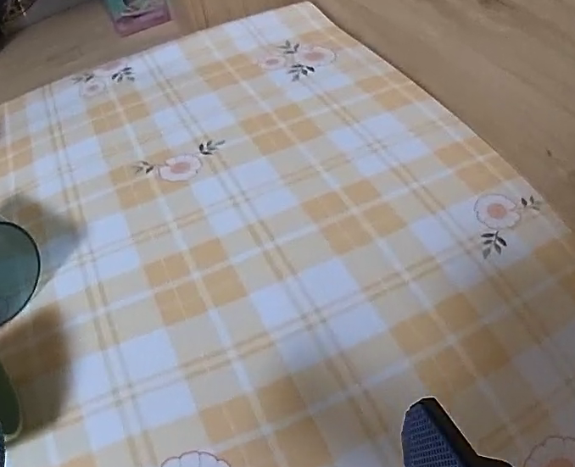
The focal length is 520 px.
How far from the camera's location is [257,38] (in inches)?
19.31

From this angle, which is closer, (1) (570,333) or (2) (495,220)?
(1) (570,333)

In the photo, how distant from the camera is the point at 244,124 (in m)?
0.397

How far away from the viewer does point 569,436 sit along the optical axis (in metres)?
0.217

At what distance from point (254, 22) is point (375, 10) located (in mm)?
139

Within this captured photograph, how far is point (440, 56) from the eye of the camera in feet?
1.226

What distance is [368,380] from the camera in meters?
0.248

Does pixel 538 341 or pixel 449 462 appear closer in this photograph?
pixel 449 462

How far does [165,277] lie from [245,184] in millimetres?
88

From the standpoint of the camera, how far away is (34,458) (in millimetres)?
226

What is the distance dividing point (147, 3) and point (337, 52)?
0.260 m

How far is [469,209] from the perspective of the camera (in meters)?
0.319

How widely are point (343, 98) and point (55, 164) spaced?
0.235 meters

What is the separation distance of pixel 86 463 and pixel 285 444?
0.098 metres

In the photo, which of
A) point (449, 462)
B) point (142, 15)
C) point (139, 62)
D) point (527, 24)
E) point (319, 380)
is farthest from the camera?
point (142, 15)

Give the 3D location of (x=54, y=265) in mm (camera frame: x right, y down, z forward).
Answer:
(-149, 20, 313)

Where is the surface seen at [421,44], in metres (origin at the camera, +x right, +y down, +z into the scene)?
(0.110, -0.149, 0.390)

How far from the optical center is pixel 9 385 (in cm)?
24.7

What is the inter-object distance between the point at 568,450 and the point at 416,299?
0.115m

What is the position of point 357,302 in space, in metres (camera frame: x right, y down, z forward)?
(0.038, 0.036, 0.279)

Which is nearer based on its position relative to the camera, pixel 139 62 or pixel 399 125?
pixel 399 125

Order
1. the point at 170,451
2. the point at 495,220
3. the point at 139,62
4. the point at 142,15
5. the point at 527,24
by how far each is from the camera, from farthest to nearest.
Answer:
the point at 142,15 > the point at 139,62 > the point at 495,220 > the point at 527,24 > the point at 170,451

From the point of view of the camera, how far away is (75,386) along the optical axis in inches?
9.97
